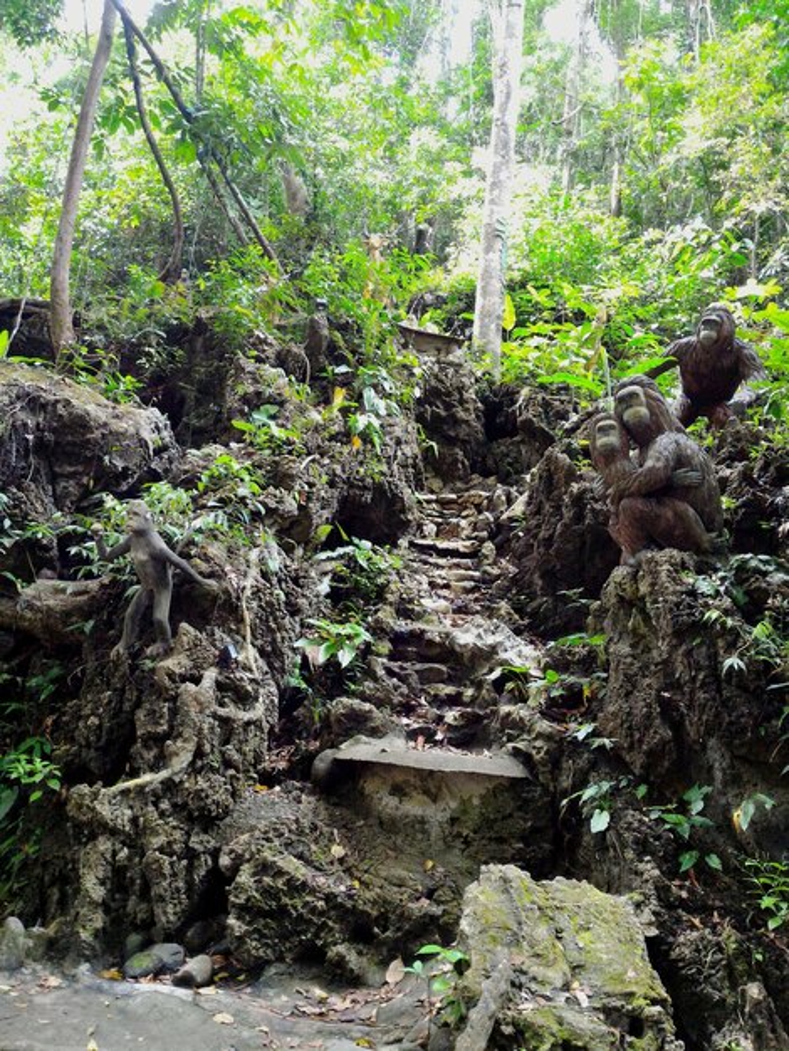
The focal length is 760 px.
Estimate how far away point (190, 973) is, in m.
3.922
